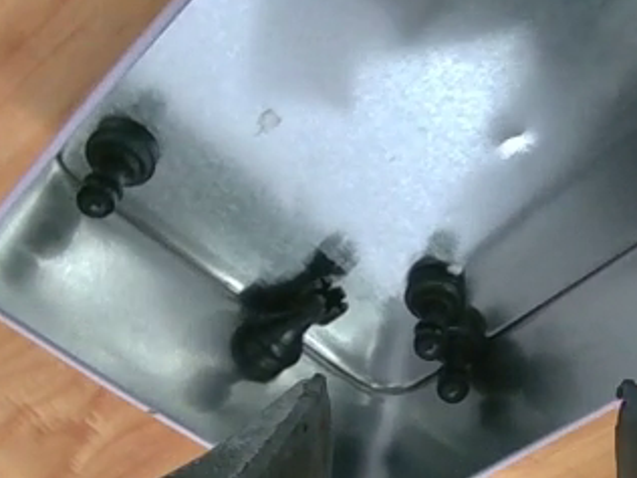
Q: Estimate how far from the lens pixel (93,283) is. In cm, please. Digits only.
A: 20.7
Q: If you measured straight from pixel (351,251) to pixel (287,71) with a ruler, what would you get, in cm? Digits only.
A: 5.1
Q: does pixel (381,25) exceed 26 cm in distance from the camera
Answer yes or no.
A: No
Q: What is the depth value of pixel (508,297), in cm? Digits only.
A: 22.5
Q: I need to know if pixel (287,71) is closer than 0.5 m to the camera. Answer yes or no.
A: Yes
